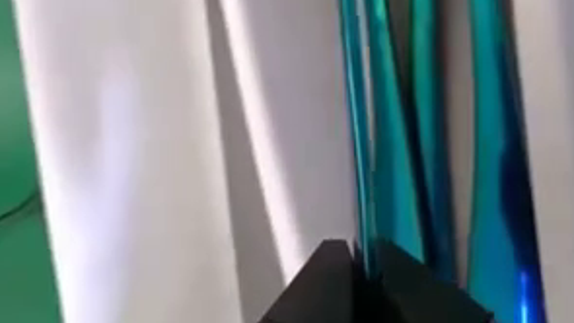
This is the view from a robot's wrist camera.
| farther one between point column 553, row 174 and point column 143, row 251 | Point column 143, row 251. |
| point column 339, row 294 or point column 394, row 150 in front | Point column 339, row 294. |
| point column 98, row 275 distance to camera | 166 millimeters. |
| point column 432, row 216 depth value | 134 millimeters. |
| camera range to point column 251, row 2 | 125 millimeters. |
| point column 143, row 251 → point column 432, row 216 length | 83 millimeters. |
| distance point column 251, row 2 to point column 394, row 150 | 43 millimeters. |
